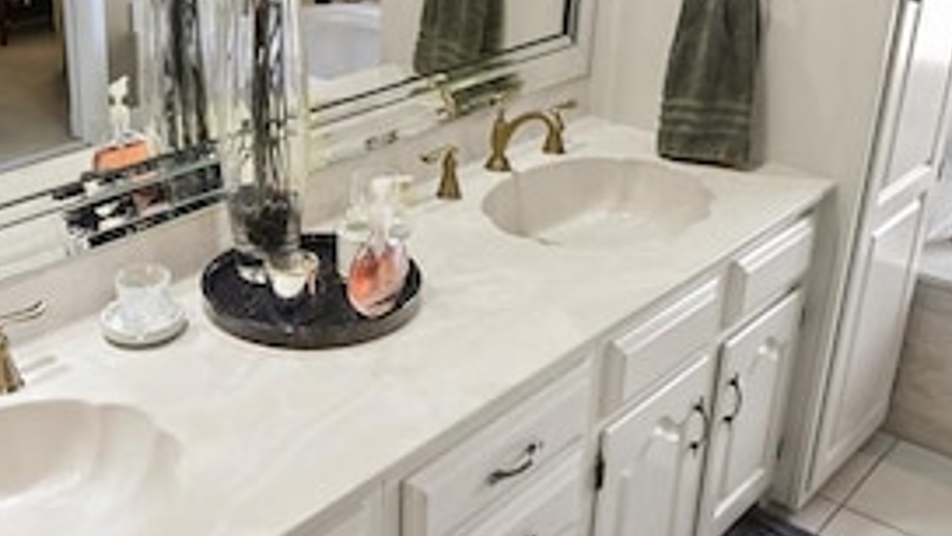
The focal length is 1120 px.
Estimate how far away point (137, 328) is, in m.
1.524
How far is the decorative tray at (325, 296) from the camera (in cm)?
157.0
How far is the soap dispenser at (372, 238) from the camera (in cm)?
158.5
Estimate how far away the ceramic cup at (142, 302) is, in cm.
153.7
